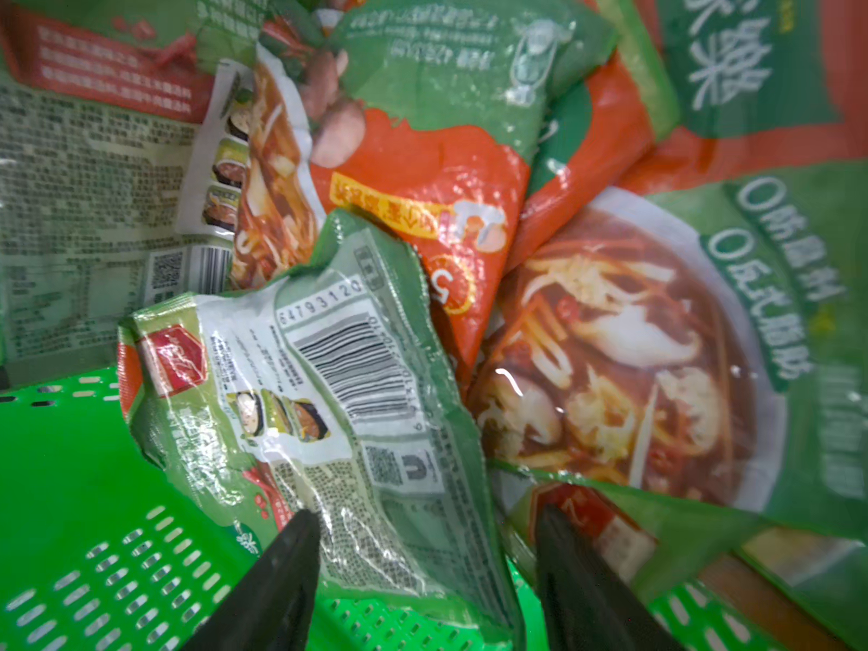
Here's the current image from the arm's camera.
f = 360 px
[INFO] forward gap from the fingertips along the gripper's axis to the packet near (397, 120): 1.2 inches
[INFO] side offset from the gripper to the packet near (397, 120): 0.3 inches to the left
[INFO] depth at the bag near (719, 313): 3.0 inches
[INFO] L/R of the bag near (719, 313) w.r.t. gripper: Right
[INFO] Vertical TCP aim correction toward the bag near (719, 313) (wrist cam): Up
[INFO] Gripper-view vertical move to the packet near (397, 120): Up
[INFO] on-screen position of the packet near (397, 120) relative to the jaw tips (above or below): Above
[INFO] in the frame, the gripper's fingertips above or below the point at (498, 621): Above
